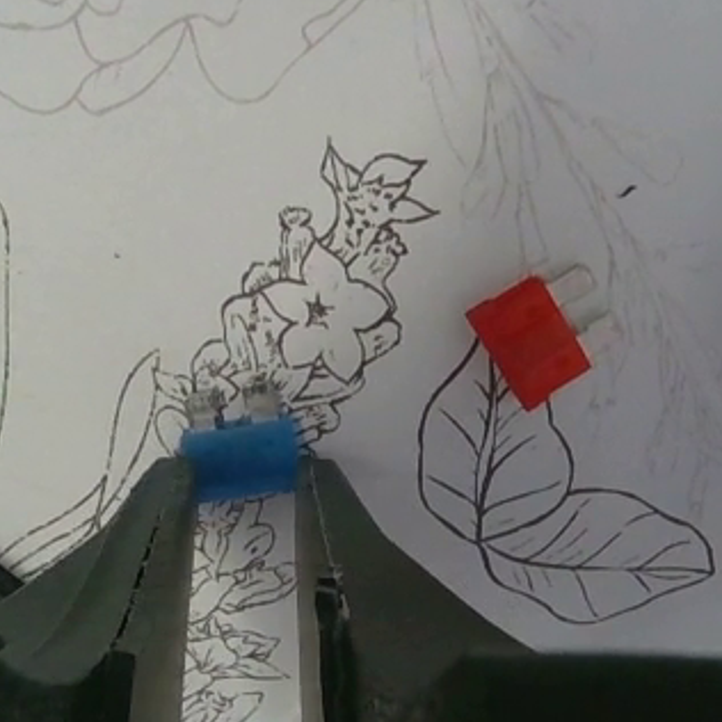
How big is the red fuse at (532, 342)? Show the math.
Real span: about 1.8 cm
Edge pixels: (501, 292), (559, 386)
Apparent span = sqrt((559 - 501)^2 + (386 - 292)^2) = 110 px
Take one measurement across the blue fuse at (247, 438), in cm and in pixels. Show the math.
Real span: about 1.9 cm
Edge pixels: (180, 448), (296, 431)
Apparent span = sqrt((296 - 180)^2 + (448 - 431)^2) = 117 px
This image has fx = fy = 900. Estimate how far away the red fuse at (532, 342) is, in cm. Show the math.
Distance from the camera = focal length * real span / apparent span = 900 * 1.8 / 110 = 14.7 cm
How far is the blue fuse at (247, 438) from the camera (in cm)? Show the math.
Distance from the camera = focal length * real span / apparent span = 900 * 1.9 / 117 = 14.6 cm
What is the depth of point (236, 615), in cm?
16.6
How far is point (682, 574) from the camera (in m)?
0.160
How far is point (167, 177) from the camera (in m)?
0.130
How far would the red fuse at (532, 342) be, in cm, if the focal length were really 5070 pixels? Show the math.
Distance from the camera = focal length * real span / apparent span = 5070 * 1.8 / 110 = 83.0 cm
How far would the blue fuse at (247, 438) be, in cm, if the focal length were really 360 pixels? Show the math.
Distance from the camera = focal length * real span / apparent span = 360 * 1.9 / 117 = 5.8 cm
